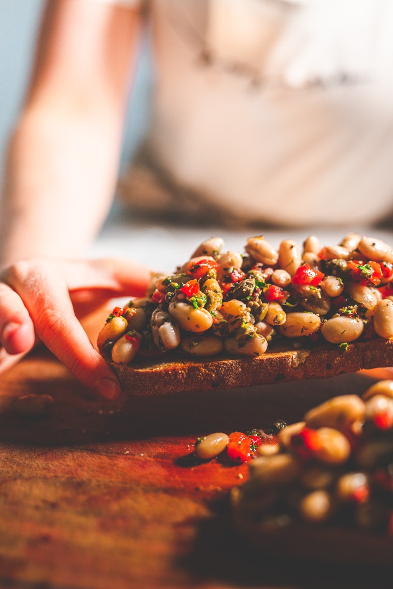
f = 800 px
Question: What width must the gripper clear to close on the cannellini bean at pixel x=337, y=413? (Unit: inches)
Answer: 0.4 in

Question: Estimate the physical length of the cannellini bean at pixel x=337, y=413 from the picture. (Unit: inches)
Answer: 0.7 in

